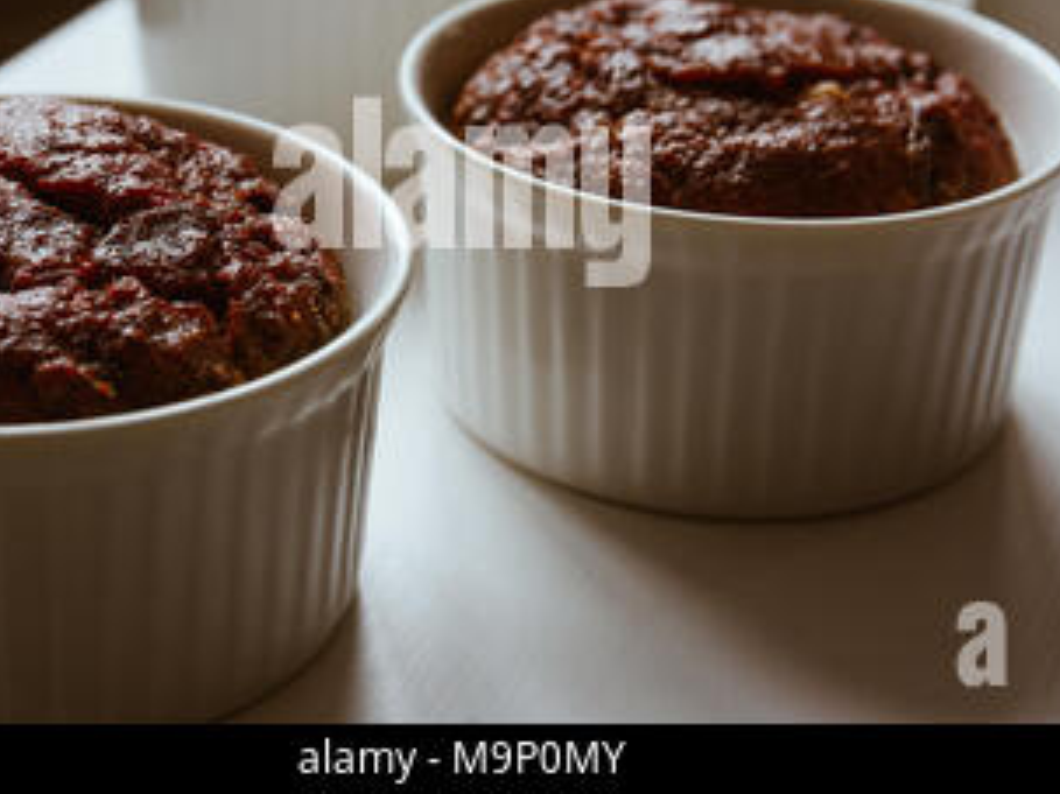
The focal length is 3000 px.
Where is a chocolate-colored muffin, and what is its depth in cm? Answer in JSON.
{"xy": [739, 110], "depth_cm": 40.4}
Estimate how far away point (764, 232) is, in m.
0.377
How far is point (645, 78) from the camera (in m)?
0.411
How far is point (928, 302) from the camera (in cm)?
38.8
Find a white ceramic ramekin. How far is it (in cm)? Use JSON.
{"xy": [746, 295], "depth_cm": 38.2}
